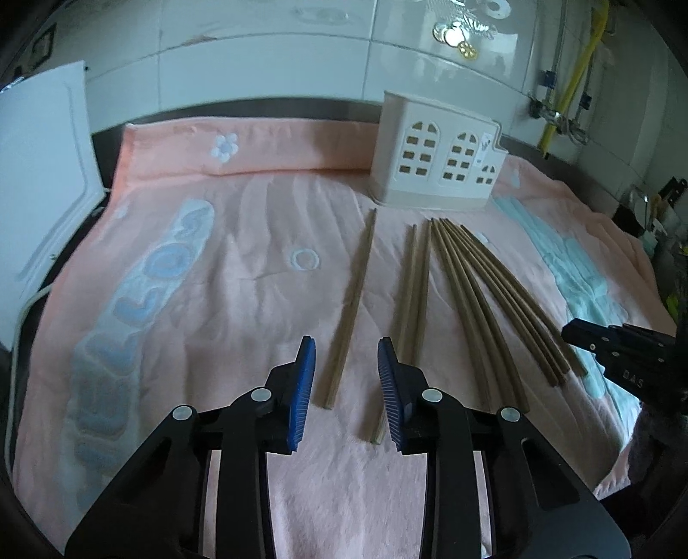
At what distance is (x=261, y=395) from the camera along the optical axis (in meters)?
0.07

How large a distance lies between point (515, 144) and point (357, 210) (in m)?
0.41

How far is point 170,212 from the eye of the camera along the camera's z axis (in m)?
0.27

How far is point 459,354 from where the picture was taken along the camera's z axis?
182 mm

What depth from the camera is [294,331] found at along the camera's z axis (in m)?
0.18

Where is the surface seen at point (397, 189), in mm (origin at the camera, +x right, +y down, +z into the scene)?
(63, -111, 315)

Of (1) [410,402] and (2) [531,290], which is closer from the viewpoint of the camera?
(1) [410,402]

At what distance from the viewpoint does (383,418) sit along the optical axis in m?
0.14

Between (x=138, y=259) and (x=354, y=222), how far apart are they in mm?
239

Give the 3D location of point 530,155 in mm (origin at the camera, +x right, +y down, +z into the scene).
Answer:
(408, -272, 437)

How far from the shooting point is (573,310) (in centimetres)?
23.3

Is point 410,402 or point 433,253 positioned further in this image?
point 433,253

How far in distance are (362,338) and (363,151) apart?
29.9cm

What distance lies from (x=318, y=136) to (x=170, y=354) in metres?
0.33

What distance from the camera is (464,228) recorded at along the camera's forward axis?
313 millimetres

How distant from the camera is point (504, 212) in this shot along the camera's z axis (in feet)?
1.27

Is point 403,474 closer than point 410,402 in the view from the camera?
No

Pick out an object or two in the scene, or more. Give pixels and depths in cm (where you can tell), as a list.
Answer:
- tiled wall (266, 55)
- cream house-shaped utensil holder (434, 155): 28.4 cm
- pink towel (241, 274): 21.2 cm
